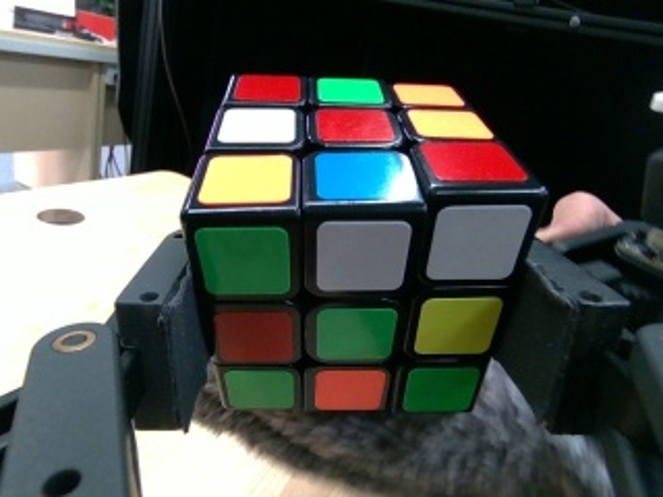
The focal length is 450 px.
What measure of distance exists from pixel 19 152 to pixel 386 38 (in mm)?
1378

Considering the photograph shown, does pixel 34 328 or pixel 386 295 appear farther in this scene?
pixel 34 328

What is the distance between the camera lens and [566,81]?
1059mm

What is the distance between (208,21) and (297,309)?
1545mm

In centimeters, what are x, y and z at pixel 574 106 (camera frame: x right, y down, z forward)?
(55.7, -32.6, 106.9)

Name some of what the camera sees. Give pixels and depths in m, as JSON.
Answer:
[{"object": "cube", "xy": [359, 243], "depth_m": 0.077}]

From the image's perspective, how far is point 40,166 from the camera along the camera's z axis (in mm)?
1700

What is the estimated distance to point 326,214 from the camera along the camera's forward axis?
2.89 inches

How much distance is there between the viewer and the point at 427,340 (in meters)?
0.09

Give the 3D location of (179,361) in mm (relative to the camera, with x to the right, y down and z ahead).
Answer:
(-26, 19, 74)

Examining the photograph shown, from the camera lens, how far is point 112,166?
76.28 inches

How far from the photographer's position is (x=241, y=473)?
250 millimetres

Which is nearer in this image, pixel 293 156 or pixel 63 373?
pixel 63 373

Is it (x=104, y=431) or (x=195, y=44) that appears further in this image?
(x=195, y=44)

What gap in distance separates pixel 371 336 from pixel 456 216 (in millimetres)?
29

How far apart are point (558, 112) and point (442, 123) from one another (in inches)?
45.29

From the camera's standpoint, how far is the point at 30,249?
40.2cm

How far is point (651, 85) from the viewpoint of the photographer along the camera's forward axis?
1.00 metres
